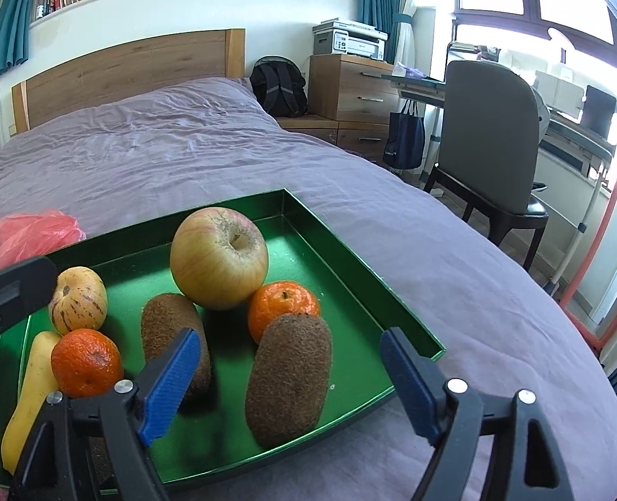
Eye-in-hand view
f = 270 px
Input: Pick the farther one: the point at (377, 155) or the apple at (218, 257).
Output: the point at (377, 155)
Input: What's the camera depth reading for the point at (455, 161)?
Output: 83.4 centimeters
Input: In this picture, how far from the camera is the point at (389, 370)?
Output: 9.8 centimeters
